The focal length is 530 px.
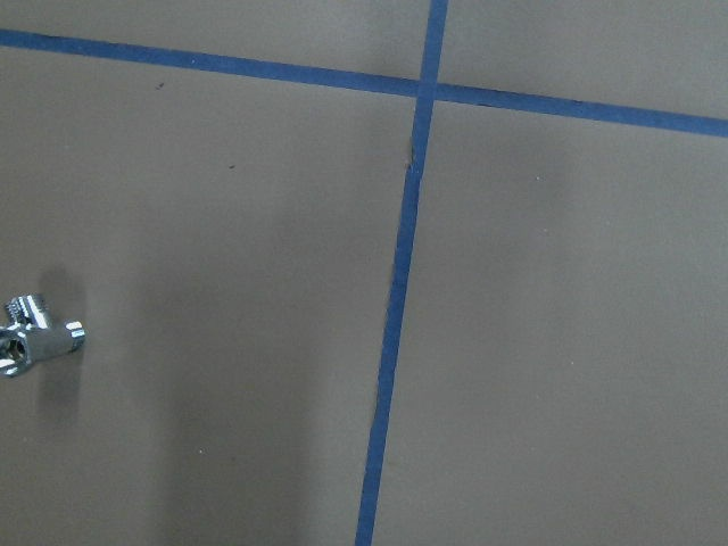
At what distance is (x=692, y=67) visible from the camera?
0.307m

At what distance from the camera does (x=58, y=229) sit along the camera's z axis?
319 millimetres

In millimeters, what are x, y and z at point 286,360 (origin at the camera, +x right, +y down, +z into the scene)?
(-48, 54, 318)

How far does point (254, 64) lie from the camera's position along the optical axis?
314 mm

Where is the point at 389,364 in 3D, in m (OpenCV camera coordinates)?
(0.015, 0.056, 0.316)

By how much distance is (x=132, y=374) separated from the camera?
0.321 m

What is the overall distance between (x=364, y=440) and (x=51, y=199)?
9.44 inches

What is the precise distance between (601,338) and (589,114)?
0.133 metres

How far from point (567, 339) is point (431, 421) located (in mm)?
94

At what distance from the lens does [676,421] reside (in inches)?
12.32

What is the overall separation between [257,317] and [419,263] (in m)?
0.103

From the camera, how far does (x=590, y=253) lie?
12.27 inches

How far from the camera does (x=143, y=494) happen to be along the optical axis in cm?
32.2

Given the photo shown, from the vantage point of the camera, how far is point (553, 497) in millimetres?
316

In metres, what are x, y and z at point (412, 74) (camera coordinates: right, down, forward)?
(0.028, -0.117, 0.312)

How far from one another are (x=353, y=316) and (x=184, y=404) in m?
0.116

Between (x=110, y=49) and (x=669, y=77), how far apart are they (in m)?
0.332

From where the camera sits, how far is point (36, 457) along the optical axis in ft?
1.061
